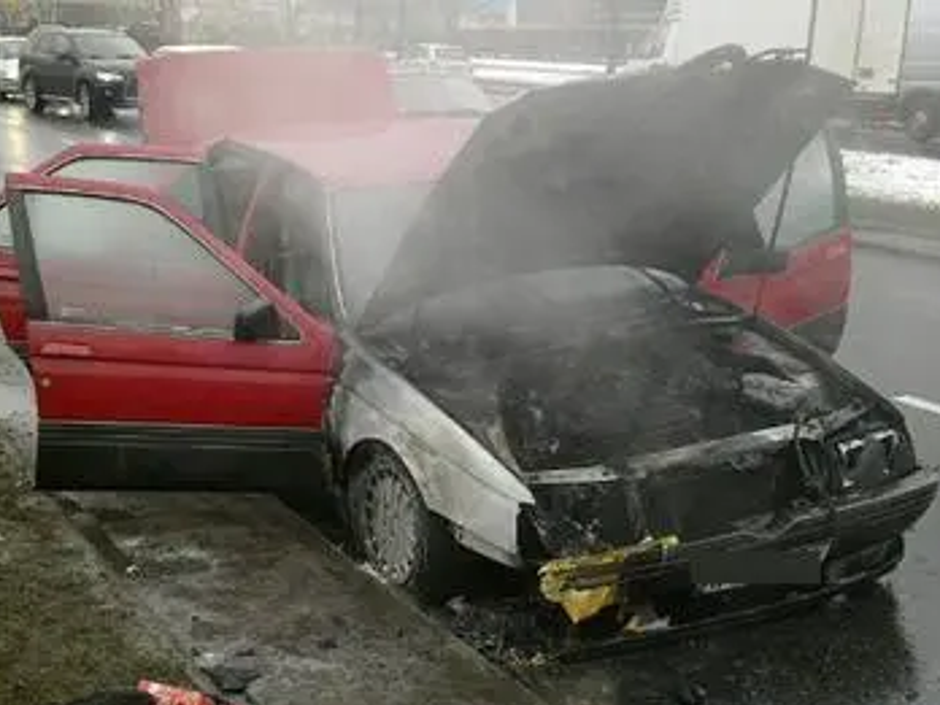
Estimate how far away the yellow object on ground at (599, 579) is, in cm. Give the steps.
Endpoints: (537, 576), (680, 545)
Physical size ≈ 40.0 cm
Size in pixels = √((680 − 537)² + (576 − 545)²) = 146 px
Focal length ≈ 1270 px
Depth = focal length × physical size ÷ size in pixels = 1270 × 40.0 ÷ 146 = 347.9 cm
